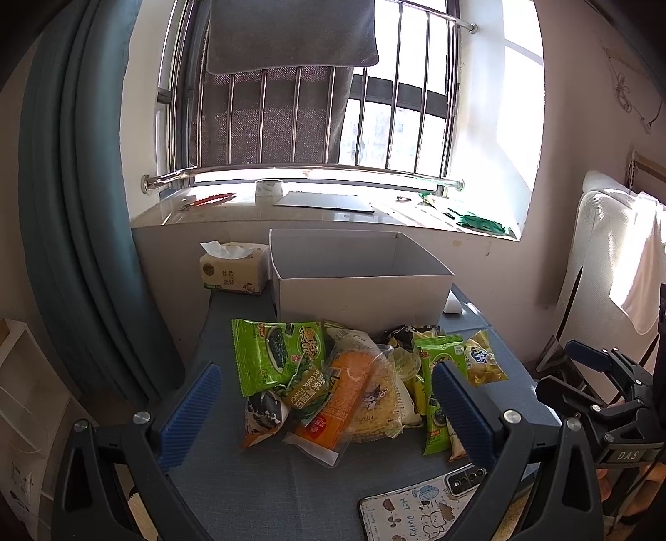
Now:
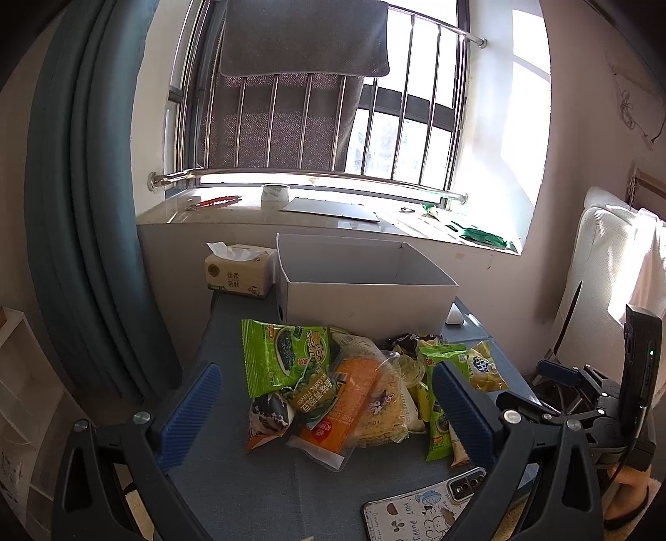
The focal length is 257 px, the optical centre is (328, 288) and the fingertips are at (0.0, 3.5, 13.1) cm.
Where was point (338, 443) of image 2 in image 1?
[332, 439]
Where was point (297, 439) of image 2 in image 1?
[293, 435]
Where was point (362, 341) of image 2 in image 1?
[356, 335]
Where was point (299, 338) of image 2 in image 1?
[291, 334]
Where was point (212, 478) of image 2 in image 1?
[210, 477]
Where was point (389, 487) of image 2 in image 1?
[385, 482]
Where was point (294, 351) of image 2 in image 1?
[286, 348]
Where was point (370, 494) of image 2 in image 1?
[366, 489]
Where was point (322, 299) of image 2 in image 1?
[314, 294]
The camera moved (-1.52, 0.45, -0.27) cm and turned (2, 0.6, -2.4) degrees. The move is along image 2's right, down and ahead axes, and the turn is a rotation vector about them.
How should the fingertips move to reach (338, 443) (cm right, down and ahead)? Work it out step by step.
Match in image 1: (332, 439)
Lens distortion: too large to triangulate
Estimated depth ≈ 22.8 cm
Right of the camera ≈ 1.1 cm
Down from the camera ≈ 15.9 cm
From the fingertips = (right, down, depth) − fingertips = (1.1, 15.9, 22.8) − (0.0, 3.5, 13.1) = (1.1, 12.4, 9.7) cm
Between the fingers? no
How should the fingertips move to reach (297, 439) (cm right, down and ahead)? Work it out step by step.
Match in image 1: (293, 435)
Lens distortion: too large to triangulate
Estimated depth ≈ 24.8 cm
Right of the camera ≈ -3.4 cm
Down from the camera ≈ 16.7 cm
From the fingertips = (right, down, depth) − fingertips = (-3.4, 16.7, 24.8) − (0.0, 3.5, 13.1) = (-3.4, 13.2, 11.7) cm
Between the fingers? no
